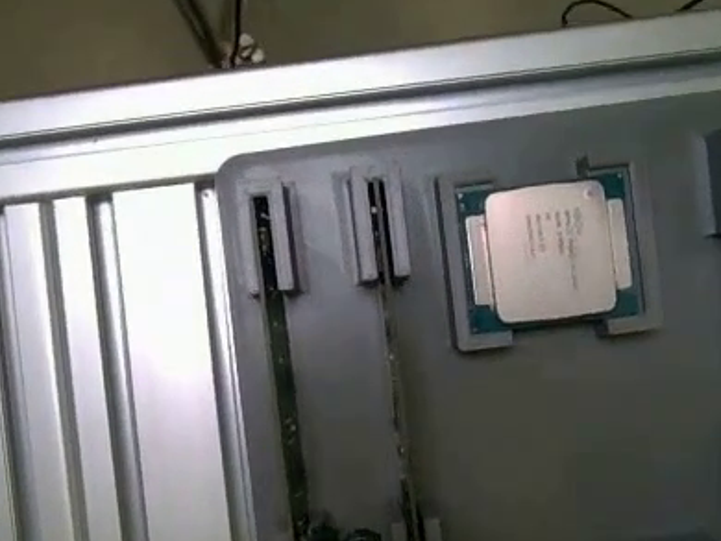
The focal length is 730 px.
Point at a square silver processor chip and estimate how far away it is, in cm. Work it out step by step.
Location: (549, 246)
Edge pixels: (541, 186), (556, 318)
Apparent span = sqrt((556 - 541)**2 + (318 - 186)**2) = 133 px
Real span ~ 4.2 cm
Distance = focal length * real span / apparent span = 730 * 4.2 / 133 = 23.1 cm
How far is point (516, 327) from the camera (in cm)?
23.3
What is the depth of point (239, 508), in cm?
25.5
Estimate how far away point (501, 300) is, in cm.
22.8
